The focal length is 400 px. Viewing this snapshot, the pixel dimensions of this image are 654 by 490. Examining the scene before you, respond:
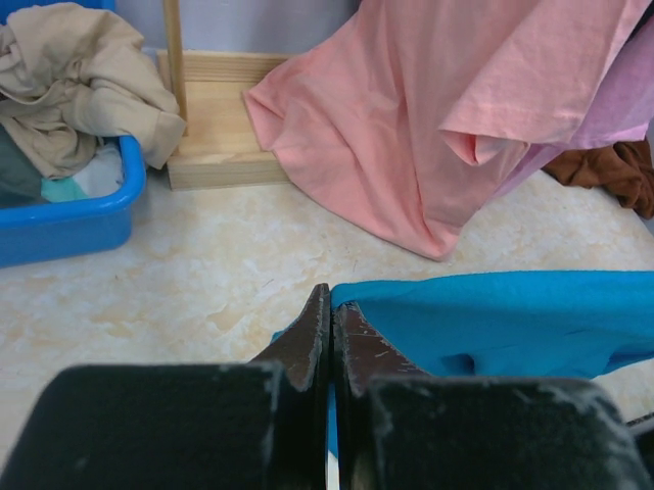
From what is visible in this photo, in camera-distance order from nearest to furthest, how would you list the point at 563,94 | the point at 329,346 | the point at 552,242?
the point at 329,346 → the point at 563,94 → the point at 552,242

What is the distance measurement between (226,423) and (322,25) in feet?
2.665

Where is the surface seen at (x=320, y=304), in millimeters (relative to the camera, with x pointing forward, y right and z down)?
(122, -4, 18)

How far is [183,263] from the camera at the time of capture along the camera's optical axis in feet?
1.625

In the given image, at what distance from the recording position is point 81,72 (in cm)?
44.6

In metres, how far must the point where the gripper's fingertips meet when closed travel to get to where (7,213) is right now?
0.351

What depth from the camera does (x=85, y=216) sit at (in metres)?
0.372

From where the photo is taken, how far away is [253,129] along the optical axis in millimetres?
633

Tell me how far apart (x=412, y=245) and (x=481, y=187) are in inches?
5.23

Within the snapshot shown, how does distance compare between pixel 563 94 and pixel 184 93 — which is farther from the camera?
pixel 184 93

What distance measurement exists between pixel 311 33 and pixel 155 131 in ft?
1.439

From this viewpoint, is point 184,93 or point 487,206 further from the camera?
point 487,206

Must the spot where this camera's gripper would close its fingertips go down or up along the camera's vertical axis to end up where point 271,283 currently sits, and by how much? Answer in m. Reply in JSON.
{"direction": "down", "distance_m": 0.029}

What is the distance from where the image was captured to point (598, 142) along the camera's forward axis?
479 mm

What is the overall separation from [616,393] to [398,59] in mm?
556

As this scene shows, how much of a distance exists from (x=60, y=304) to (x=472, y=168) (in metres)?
0.496

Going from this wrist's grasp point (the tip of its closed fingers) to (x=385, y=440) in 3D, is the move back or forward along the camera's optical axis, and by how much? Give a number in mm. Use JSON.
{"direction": "back", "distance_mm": 117}

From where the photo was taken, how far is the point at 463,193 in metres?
0.496

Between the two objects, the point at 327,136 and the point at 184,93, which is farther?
the point at 327,136

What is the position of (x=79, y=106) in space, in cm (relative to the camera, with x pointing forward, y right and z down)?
(46.1, -29.5, -16.2)

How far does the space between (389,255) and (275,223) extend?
169 millimetres

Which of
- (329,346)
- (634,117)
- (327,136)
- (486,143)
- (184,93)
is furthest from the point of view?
(327,136)

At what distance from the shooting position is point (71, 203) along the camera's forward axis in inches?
14.38

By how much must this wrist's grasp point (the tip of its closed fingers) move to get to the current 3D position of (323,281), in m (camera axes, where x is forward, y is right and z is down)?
(0.379, -0.013, 0.028)

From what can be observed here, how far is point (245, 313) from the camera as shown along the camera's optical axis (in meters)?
0.480

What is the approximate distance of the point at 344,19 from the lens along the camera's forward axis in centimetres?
72.8

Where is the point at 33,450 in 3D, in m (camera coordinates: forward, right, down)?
(0.030, -0.023, 0.016)
